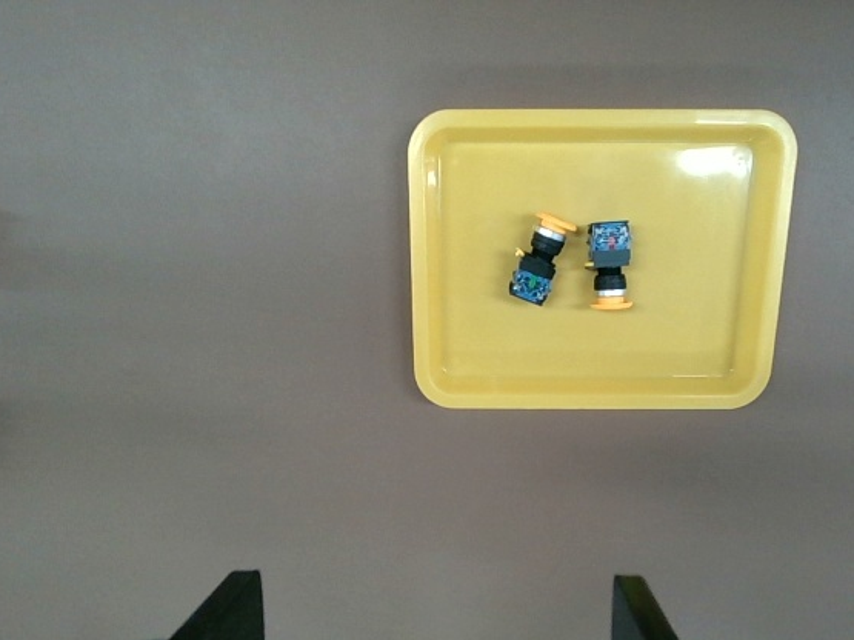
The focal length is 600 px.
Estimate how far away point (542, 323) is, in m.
0.573
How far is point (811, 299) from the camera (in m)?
0.560
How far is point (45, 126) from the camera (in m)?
0.534
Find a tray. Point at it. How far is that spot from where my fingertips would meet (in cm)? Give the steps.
Where the fingertips would meet: at (443, 588), depth ≈ 16.4 cm
Tray: at (711, 308), depth ≈ 56.6 cm
Forward = object depth - fingertip depth = 56.6 - 16.4 = 40.2 cm
Right of the fingertips ≈ 22.9 cm
Down from the fingertips ≈ -12.0 cm
Distance = √(forward² + right² + down²) = √(40.2² + 22.9² + (-12.0)²) = 47.8 cm
